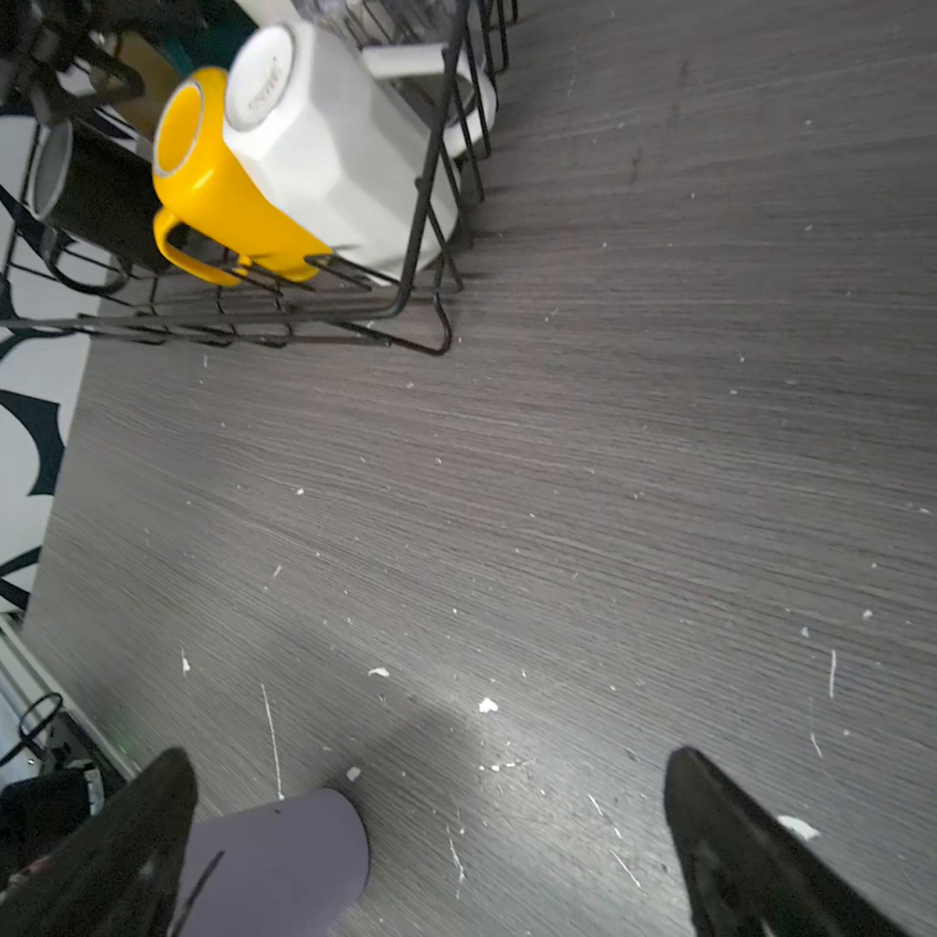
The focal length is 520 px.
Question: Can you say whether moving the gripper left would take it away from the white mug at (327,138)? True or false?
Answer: false

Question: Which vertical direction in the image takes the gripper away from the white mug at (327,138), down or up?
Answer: down

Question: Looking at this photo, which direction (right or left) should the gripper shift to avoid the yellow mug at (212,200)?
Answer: right

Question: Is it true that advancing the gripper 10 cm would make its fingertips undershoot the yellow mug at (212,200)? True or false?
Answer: true

